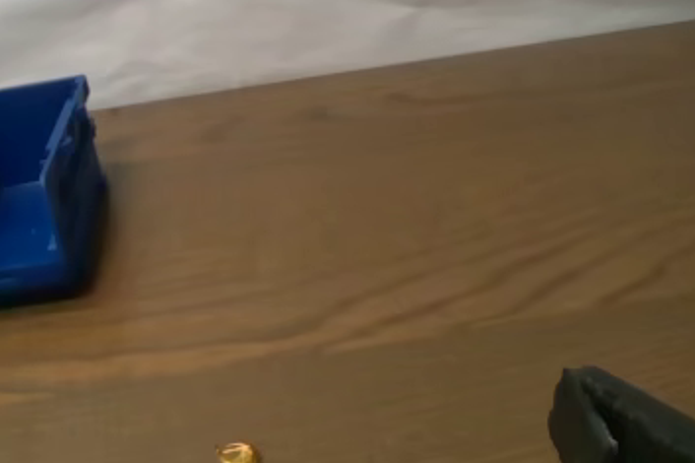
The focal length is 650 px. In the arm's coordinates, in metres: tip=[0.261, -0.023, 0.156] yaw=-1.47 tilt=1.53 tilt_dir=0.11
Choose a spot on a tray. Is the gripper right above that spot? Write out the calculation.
Tray: at (77, 184)
Going straight down, the gripper lands: below the image
Offset right in the image ≈ -0.140 m
Offset up in the image ≈ 0.276 m
Image right, in the arm's axes = (cos(yaw), sin(yaw)) = (cos(-1.47), sin(-1.47)) = (0.101, -0.995)
Image up, in the arm's axes = (-sin(yaw), cos(yaw)) = (0.995, 0.101)
Move = offset right × image right + offset up × image up = -0.140 × (0.101, -0.995) + 0.276 × (0.995, 0.101) = (0.260, 0.167) m
Goal = tip + move = (0.261, -0.023) + (0.260, 0.167) = (0.521, 0.144) m
Length of the move = √(0.260² + 0.167²) = 0.309 m
Lined up (within 0.02 m)? 0.309 ≥ 0.02, so no
